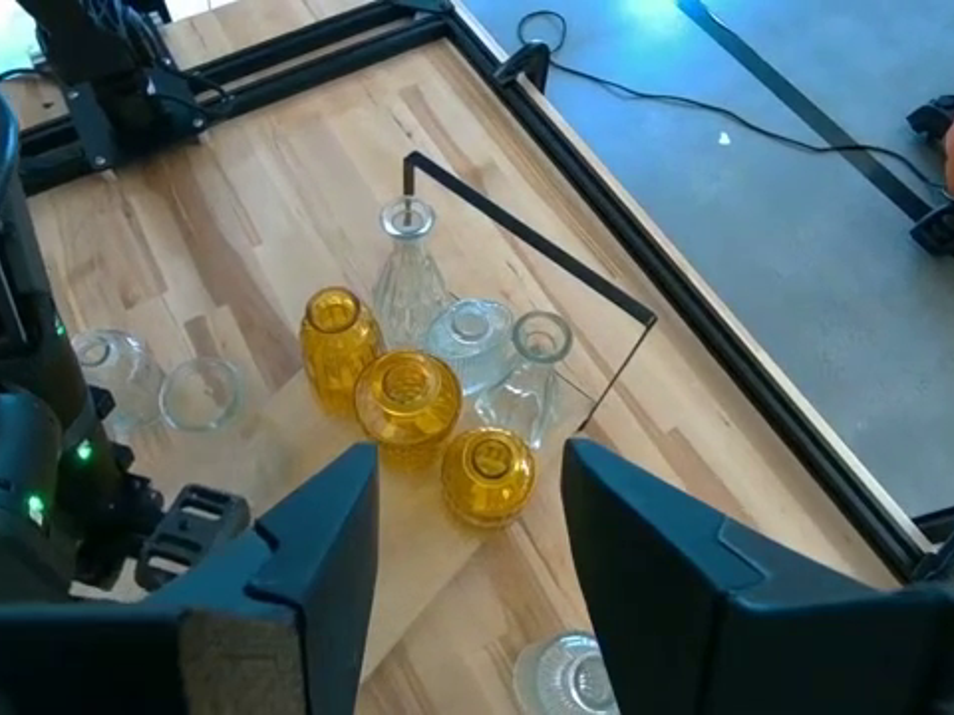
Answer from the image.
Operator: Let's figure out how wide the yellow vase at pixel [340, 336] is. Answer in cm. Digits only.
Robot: 5.3
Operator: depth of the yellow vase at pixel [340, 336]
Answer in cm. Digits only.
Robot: 42.8
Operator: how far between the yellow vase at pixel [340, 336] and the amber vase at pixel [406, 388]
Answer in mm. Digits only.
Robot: 56
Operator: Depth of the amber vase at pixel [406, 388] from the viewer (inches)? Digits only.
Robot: 16.5
